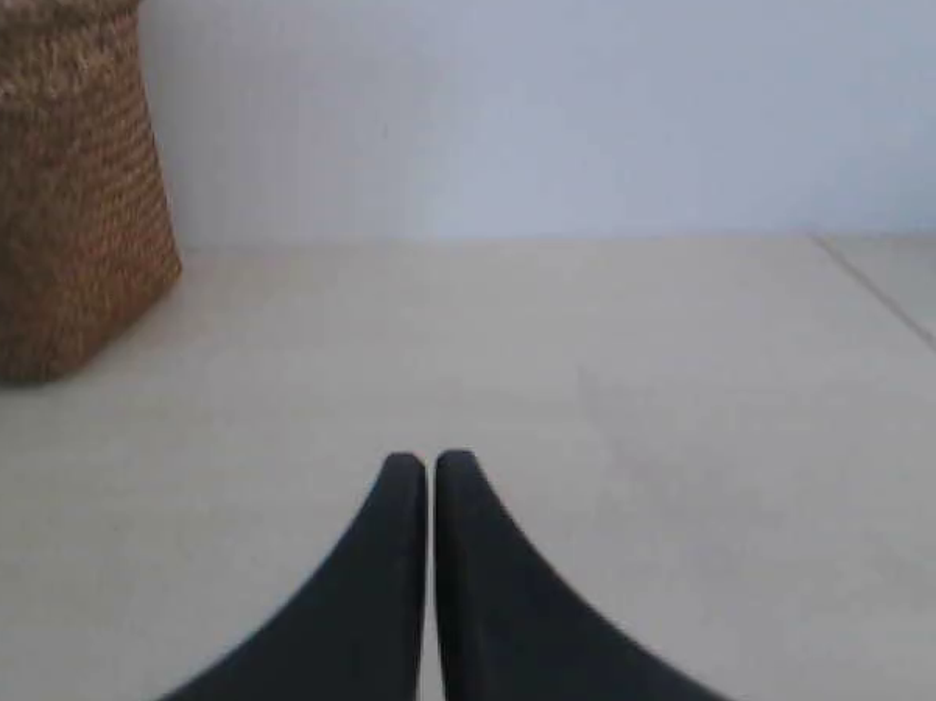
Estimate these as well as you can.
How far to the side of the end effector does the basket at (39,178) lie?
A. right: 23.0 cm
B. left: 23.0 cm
B.
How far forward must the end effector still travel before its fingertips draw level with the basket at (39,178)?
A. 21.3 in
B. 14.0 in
B.
